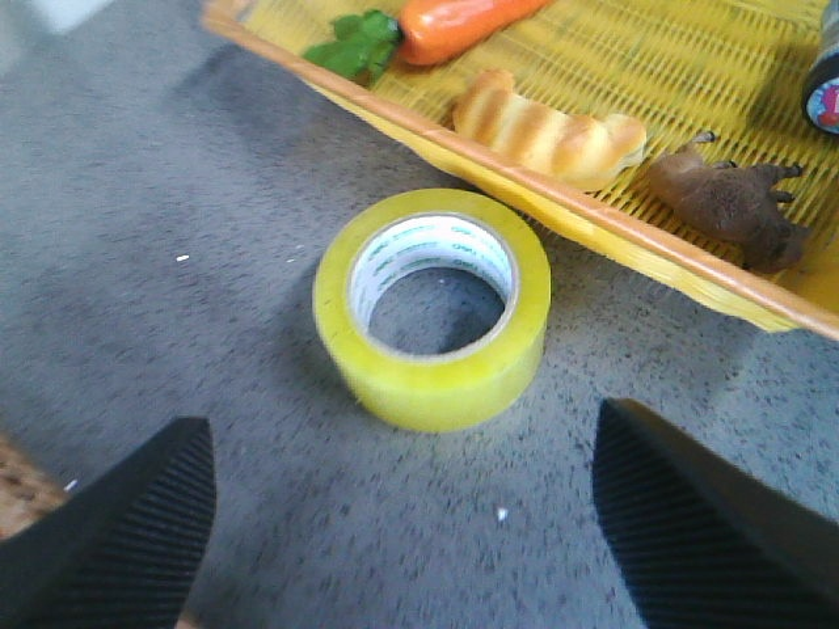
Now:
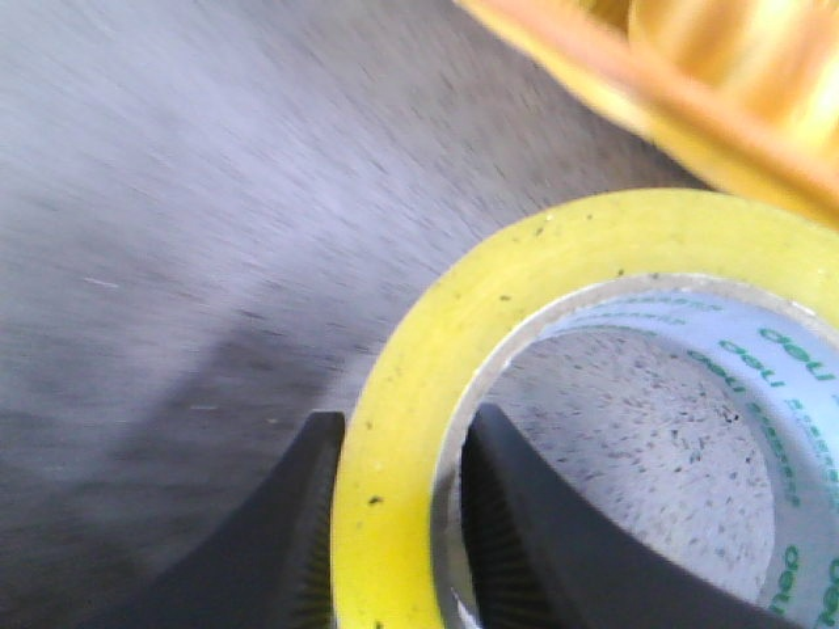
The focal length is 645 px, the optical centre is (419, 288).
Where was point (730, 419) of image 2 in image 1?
hidden
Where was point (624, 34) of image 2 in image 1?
[449, 127]
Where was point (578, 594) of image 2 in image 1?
on the gripper
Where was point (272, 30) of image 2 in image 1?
[258, 143]
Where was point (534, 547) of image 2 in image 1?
on the gripper
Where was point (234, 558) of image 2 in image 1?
on the gripper
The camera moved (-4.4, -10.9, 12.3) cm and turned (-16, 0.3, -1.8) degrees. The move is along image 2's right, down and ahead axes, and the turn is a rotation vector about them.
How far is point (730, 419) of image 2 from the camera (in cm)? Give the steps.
In image 1: hidden, so can't triangulate
Estimated depth ~ 20.1 cm
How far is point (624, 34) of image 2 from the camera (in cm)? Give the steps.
In image 1: (449, 127)
Lens distortion: small
With the camera's turn undone = (449, 127) rotated by (16, -0.3, 1.8) degrees = (458, -83)
Parallax in x = 458 - 624 = -166 px
Pixels from centre = 458 - 419 = 39 px
Depth = (focal length * move right - pixels from centre * move ahead) / parallax = (645 * (-4.4) - 39 * 12.3) / (-166) = (-2838 - 479.7) / (-166) = -3317.7 / (-166) = 20.0 cm
